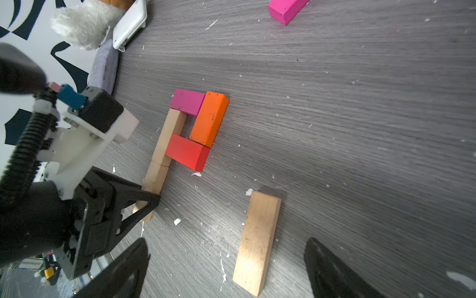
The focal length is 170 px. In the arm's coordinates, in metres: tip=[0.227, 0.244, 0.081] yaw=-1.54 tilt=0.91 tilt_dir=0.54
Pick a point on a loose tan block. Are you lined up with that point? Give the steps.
Loose tan block: at (257, 242)
Where the gripper would land if lowered straight down: (264, 233)
Error right in the picture ≈ -0.007 m
Error up in the picture ≈ -0.008 m
Picture right, in the arm's axes = (cos(yaw), sin(yaw)) = (cos(-1.54), sin(-1.54)) = (0.031, -1.000)
Picture up, in the arm's axes = (-sin(yaw), cos(yaw)) = (1.000, 0.031)
Move = error right · picture right + error up · picture up = -0.007 · (0.031, -1.000) + (-0.008) · (1.000, 0.031) = (-0.008, 0.007) m
New position = tip + move = (0.227, 0.244) + (-0.008, 0.007) = (0.219, 0.251) m
Distance to move = √((-0.008)² + 0.007²) = 0.011 m
Lined up (within 0.02 m)? 0.011 < 0.02, so yes
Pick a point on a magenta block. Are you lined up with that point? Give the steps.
Magenta block: at (187, 101)
Where the gripper would land if lowered straight down: (264, 233)
Error right in the picture ≈ -0.098 m
Error up in the picture ≈ 0.144 m
Picture right, in the arm's axes = (cos(yaw), sin(yaw)) = (cos(-1.54), sin(-1.54)) = (0.031, -1.000)
Picture up, in the arm's axes = (-sin(yaw), cos(yaw)) = (1.000, 0.031)
Move = error right · picture right + error up · picture up = -0.098 · (0.031, -1.000) + 0.144 · (1.000, 0.031) = (0.141, 0.102) m
New position = tip + move = (0.227, 0.244) + (0.141, 0.102) = (0.368, 0.346) m
Distance to move = √(0.141² + 0.102²) = 0.174 m
Lined up (within 0.02 m)? 0.174 ≥ 0.02, so no
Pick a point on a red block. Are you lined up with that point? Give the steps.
Red block: at (187, 152)
Where the gripper would land if lowered straight down: (264, 233)
Error right in the picture ≈ -0.093 m
Error up in the picture ≈ 0.077 m
Picture right, in the arm's axes = (cos(yaw), sin(yaw)) = (cos(-1.54), sin(-1.54)) = (0.031, -1.000)
Picture up, in the arm's axes = (-sin(yaw), cos(yaw)) = (1.000, 0.031)
Move = error right · picture right + error up · picture up = -0.093 · (0.031, -1.000) + 0.077 · (1.000, 0.031) = (0.074, 0.095) m
New position = tip + move = (0.227, 0.244) + (0.074, 0.095) = (0.301, 0.339) m
Distance to move = √(0.074² + 0.095²) = 0.120 m
Lined up (within 0.02 m)? 0.120 ≥ 0.02, so no
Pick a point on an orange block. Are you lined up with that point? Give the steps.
Orange block: at (209, 118)
Where the gripper would land if lowered straight down: (264, 233)
Error right in the picture ≈ -0.061 m
Error up in the picture ≈ 0.112 m
Picture right, in the arm's axes = (cos(yaw), sin(yaw)) = (cos(-1.54), sin(-1.54)) = (0.031, -1.000)
Picture up, in the arm's axes = (-sin(yaw), cos(yaw)) = (1.000, 0.031)
Move = error right · picture right + error up · picture up = -0.061 · (0.031, -1.000) + 0.112 · (1.000, 0.031) = (0.110, 0.064) m
New position = tip + move = (0.227, 0.244) + (0.110, 0.064) = (0.337, 0.308) m
Distance to move = √(0.110² + 0.064²) = 0.127 m
Lined up (within 0.02 m)? 0.127 ≥ 0.02, so no
